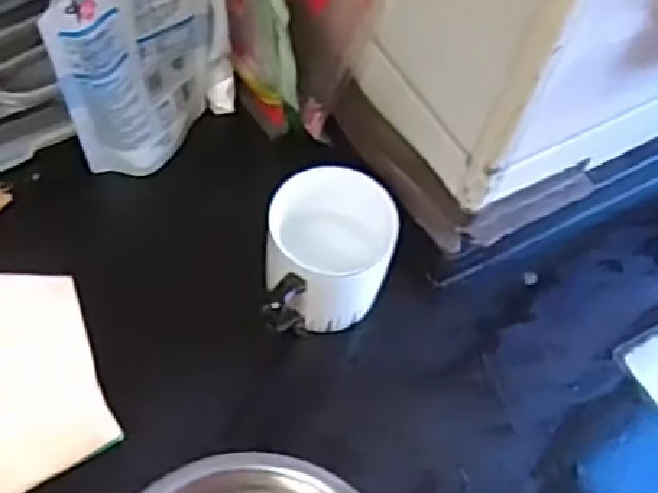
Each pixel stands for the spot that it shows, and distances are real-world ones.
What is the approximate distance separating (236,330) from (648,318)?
28.4 cm

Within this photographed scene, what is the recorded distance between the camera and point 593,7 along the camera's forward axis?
42.3 centimetres

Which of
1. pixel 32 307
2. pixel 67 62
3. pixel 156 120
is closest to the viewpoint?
pixel 32 307

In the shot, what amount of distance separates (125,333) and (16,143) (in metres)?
0.167

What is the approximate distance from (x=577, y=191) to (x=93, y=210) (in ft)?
1.136

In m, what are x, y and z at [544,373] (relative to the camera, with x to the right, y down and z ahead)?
(0.139, 0.082, 0.583)

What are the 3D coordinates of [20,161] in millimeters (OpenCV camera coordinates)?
(-229, -63, 606)

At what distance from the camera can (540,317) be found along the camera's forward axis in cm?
60.0

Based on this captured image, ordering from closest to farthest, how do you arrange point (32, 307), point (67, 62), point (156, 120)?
point (32, 307) → point (67, 62) → point (156, 120)

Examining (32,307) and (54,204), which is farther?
(54,204)

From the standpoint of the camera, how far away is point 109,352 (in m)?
0.577

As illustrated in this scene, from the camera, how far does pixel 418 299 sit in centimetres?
60.0

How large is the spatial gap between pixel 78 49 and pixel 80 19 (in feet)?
0.078

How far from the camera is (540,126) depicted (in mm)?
504

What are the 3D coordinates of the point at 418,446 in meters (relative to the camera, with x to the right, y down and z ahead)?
(0.054, 0.123, 0.547)

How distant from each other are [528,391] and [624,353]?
0.076 metres

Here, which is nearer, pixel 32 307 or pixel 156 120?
pixel 32 307

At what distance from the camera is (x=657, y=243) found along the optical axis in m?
0.640

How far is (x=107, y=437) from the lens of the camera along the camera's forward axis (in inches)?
19.64

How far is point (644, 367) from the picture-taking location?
1.960 ft

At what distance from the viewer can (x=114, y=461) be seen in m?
0.555

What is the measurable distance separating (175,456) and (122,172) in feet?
0.681

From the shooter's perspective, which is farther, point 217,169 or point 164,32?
point 217,169
